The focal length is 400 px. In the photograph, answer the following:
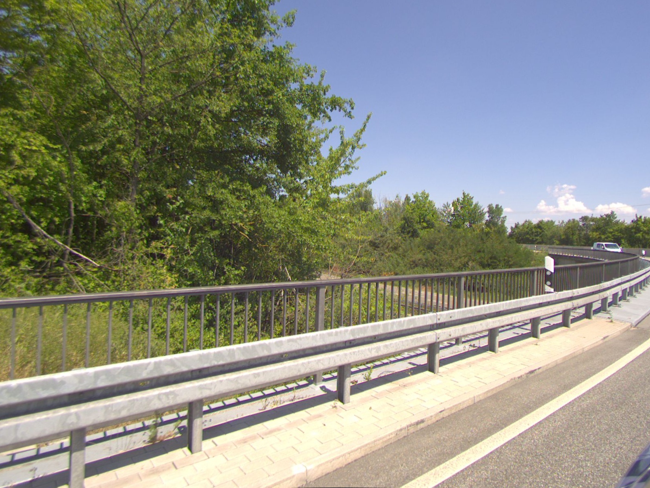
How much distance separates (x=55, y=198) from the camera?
7828mm

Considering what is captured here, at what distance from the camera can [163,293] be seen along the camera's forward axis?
24.4 ft

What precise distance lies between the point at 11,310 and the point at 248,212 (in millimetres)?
4737

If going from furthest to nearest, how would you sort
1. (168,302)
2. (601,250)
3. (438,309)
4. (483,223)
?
1. (483,223)
2. (601,250)
3. (438,309)
4. (168,302)

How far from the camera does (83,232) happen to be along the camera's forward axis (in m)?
11.1

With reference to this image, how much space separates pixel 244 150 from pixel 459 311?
1246 inches

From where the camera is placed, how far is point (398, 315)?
39.5 m

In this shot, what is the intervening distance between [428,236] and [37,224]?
6942 centimetres

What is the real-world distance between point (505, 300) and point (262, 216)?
460 centimetres

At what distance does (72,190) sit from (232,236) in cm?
432

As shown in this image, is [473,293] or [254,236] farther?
[254,236]

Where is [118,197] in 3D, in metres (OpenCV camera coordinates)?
(-4.17, -0.90, 8.33)

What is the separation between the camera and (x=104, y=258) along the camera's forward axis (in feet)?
25.8

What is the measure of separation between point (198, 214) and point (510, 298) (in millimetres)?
5838

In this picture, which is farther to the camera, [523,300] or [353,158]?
[353,158]

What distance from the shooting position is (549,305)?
19.9ft

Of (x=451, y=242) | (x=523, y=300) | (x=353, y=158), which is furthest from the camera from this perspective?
(x=451, y=242)

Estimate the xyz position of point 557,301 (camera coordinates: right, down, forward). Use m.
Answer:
(3.77, 0.89, 6.37)

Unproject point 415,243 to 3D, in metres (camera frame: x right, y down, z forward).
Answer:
(16.61, -0.03, 72.93)

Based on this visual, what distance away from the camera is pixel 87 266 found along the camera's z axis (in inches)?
315

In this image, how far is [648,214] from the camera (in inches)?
2973

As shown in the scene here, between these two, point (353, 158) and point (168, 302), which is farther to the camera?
point (353, 158)

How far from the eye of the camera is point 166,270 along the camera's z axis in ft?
27.1
